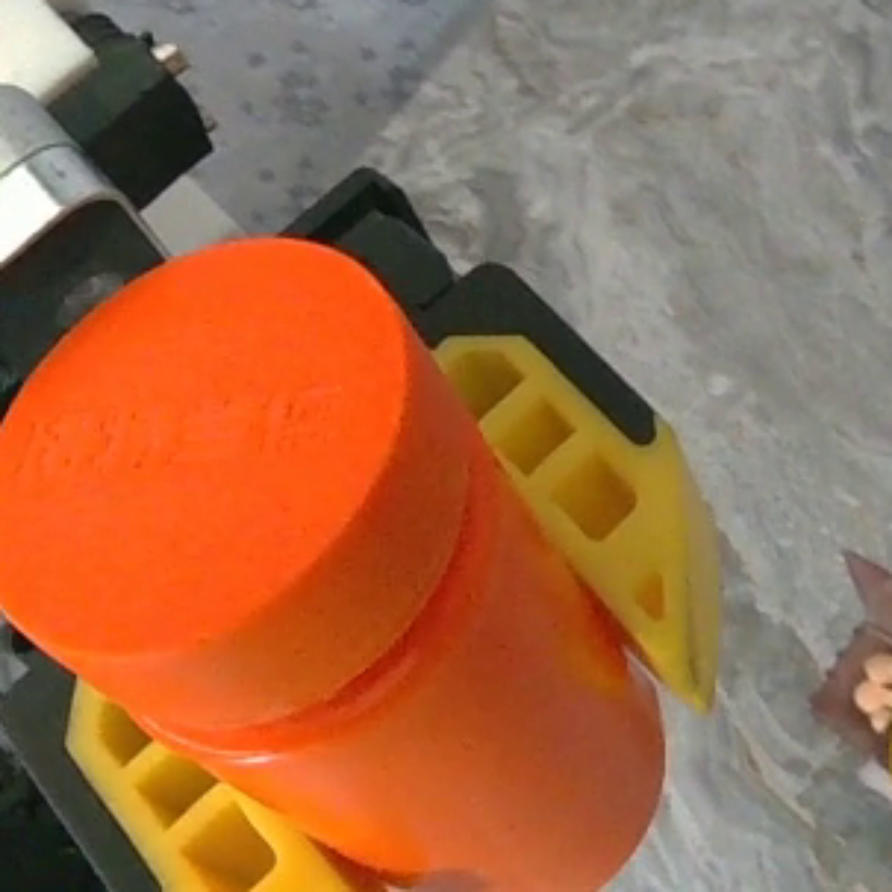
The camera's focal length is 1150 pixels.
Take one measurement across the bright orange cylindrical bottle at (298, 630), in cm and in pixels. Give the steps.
Physical span ≈ 4.6 cm
Endpoints: (150, 729), (510, 489)
Span in the image = √((510 − 150)² + (729 − 489)²) = 433 px
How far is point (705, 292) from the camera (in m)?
0.548
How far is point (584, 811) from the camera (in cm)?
15.4
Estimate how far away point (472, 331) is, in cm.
18.0
